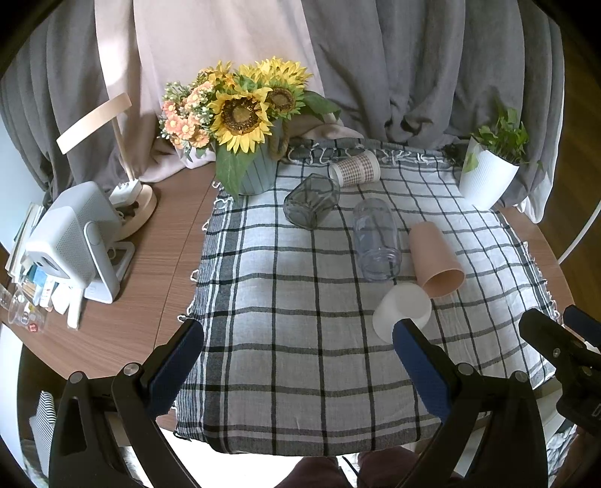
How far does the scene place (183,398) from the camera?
0.755 feet

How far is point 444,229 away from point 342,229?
215mm

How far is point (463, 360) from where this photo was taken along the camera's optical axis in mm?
241

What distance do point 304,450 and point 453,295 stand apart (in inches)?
12.14

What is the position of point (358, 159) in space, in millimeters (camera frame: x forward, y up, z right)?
(432, 196, 124)

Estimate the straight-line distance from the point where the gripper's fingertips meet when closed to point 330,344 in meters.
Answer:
0.172

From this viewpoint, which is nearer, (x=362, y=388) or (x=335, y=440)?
(x=335, y=440)

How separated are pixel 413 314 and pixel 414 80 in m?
0.504

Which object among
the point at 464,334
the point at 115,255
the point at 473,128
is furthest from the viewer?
the point at 473,128

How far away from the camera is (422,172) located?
0.515 metres

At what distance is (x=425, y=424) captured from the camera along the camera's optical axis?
197 millimetres

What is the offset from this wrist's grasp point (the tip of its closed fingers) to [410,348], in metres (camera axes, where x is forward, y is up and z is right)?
(-0.045, -0.006, 0.049)

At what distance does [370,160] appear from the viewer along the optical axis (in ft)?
1.402

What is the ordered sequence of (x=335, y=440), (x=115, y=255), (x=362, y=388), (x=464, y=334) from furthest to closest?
(x=115, y=255) > (x=464, y=334) > (x=362, y=388) > (x=335, y=440)

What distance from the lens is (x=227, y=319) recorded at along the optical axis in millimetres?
302

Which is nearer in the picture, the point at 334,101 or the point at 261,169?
the point at 261,169

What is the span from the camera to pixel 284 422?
0.716ft

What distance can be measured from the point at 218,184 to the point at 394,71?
1.606 ft

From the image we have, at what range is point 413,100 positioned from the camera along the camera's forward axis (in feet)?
1.350

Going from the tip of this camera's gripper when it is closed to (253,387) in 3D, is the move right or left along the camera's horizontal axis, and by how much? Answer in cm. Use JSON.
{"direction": "left", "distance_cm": 5.4}

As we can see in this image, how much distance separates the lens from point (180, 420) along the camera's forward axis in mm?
210

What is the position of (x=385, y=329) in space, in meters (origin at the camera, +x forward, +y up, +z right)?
(0.259, -0.091, 0.107)

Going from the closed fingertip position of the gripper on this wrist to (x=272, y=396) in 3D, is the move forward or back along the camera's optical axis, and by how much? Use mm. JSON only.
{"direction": "forward", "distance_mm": 108}

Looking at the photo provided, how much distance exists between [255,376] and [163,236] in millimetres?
329

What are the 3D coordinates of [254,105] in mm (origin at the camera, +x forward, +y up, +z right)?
(256, 199, -57)

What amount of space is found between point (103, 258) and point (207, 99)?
0.956ft

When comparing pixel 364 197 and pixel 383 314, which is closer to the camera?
pixel 383 314
